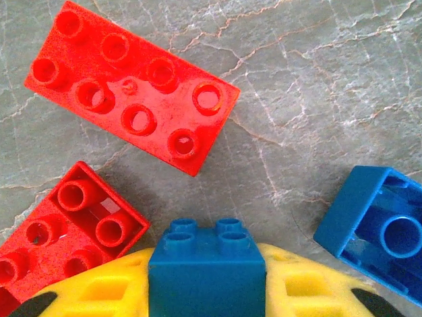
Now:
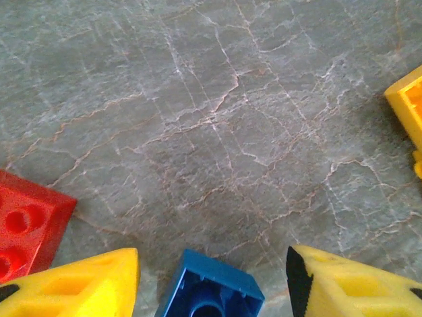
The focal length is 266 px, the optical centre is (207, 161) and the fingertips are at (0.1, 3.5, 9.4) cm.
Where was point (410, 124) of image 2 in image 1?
out of view
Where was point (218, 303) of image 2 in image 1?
[413, 218]
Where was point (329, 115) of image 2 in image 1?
out of view
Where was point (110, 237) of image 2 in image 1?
[267, 148]
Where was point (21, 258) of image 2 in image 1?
[202, 139]
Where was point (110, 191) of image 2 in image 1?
[272, 97]
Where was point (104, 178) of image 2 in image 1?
[267, 82]
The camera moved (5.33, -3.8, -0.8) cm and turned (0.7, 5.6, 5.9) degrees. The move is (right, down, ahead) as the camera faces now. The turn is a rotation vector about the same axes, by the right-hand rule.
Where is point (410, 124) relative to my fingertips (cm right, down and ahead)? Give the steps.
In image 1: out of view, so can't triangulate
Depth by eye ≈ 10.2 cm
Right of the camera = (x − centre x) × depth / focal length = (410 − 207) × 10.2 / 266 = 7.8 cm
Down from the camera = (y − centre y) × depth / focal length = (124 − 161) × 10.2 / 266 = -1.4 cm
From the fingertips = (right, down, depth) − fingertips = (7.8, -1.4, 10.2) − (0.1, 3.5, 9.4) = (7.7, -4.9, 0.8) cm
Between the fingers? no
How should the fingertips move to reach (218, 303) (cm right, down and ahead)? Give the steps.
In image 1: (413, 218)
Lens distortion: small
With the camera's turn undone = (413, 218) rotated by (-0.7, -5.6, -5.9) degrees = (379, 199)
Shift in x = 379 − 218 = 161 px
Pixels from centre = 379 − 207 = 172 px
Depth = (focal length × move right − pixels from centre × move ahead) / shift = (266 × 5.33 − 172 × (-0.8)) / 161 = (1417.78 − (-137.6)) / 161 = 1555.38 / 161 = 9.7 cm
Right of the camera = (x − centre x) × depth / focal length = (218 − 207) × 9.7 / 266 = 0.4 cm
Down from the camera = (y − centre y) × depth / focal length = (303 − 161) × 9.7 / 266 = 5.2 cm
From the fingertips = (right, down, depth) − fingertips = (0.4, 5.2, 9.7) − (0.1, 3.5, 9.4) = (0.3, 1.7, 0.3) cm
Between the fingers? maybe
